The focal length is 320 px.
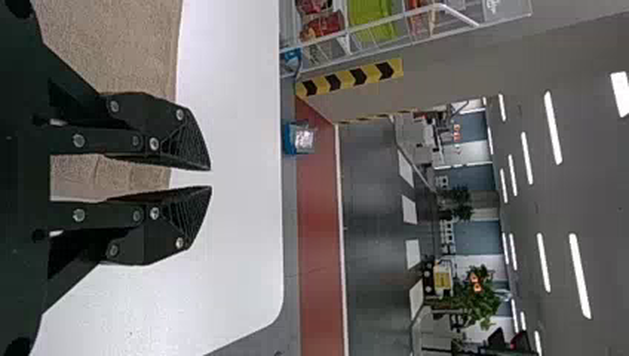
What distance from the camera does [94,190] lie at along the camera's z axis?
23.3 cm

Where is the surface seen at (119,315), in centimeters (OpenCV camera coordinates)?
(-15.5, 10.8, 24.8)

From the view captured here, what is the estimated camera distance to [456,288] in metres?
8.719

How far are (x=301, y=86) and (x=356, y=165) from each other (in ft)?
5.424

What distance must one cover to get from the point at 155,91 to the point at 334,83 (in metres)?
2.180

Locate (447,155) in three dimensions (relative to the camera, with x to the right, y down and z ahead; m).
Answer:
(5.226, -0.886, 13.140)

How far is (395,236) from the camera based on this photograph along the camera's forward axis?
5.604 meters

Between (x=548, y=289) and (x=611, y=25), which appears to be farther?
(x=548, y=289)

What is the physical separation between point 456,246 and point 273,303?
1529.4 centimetres

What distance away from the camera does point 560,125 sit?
17.355 ft

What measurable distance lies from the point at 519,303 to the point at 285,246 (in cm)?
1170.2

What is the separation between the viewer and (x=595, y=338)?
4.793m

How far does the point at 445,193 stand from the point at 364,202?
11.299 metres

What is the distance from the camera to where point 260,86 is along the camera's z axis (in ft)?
1.566

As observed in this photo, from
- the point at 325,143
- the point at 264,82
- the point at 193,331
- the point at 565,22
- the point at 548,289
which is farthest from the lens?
the point at 548,289

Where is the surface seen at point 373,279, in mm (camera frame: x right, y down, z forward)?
(666, 1278, 3992)

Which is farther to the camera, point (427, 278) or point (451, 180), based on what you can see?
point (451, 180)

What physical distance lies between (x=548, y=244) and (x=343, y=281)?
6020 mm

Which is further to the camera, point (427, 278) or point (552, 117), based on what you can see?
point (427, 278)

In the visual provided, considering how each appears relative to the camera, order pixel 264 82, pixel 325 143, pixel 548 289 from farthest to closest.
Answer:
pixel 548 289
pixel 325 143
pixel 264 82

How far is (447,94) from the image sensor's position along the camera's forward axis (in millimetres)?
2527

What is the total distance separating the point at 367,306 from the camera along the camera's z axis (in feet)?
11.992

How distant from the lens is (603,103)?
12.365 ft
